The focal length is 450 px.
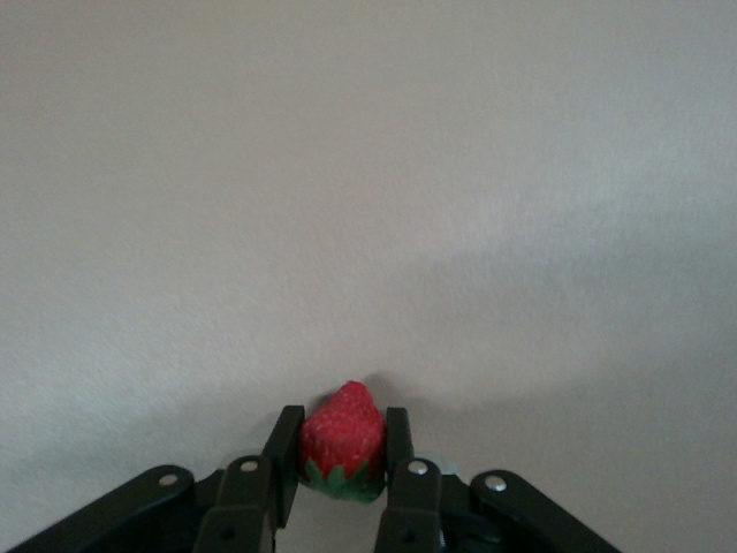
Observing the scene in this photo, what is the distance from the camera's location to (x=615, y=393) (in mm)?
162

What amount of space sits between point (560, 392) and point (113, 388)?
0.169 metres

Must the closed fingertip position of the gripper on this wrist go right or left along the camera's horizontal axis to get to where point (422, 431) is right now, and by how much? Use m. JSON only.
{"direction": "right", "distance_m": 0.029}

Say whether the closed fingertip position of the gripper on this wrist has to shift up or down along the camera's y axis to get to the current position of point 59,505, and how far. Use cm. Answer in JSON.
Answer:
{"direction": "down", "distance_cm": 2.2}

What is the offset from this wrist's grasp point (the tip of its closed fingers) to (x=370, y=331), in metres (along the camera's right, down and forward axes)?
(0.010, -0.044, 0.004)

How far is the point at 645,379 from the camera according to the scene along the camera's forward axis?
0.162 m

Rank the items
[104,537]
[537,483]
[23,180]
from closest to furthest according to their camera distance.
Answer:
[104,537] < [537,483] < [23,180]

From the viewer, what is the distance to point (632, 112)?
176mm

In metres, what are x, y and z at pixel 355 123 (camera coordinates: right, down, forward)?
(-0.007, -0.063, 0.179)

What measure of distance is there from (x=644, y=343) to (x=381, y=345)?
0.319ft

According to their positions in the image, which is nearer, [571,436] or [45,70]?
[571,436]

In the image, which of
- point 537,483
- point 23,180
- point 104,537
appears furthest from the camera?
point 23,180

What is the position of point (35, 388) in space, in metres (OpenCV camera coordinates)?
(-0.131, 0.042, 0.172)

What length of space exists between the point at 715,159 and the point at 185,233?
0.209 m

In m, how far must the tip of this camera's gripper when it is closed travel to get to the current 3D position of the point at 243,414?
0.040

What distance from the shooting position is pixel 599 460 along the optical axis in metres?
0.159

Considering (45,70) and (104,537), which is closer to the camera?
(104,537)

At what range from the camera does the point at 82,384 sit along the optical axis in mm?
171

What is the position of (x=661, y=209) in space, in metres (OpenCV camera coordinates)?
(0.111, -0.028, 0.170)

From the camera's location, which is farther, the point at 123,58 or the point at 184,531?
the point at 123,58

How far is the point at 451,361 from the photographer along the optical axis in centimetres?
16.6

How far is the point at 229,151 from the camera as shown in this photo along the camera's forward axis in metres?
0.179

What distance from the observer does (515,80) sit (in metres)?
0.179

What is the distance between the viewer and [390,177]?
0.176 metres

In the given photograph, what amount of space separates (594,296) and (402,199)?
8.1 centimetres

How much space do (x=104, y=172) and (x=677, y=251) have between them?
0.228 metres

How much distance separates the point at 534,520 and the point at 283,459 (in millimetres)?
67
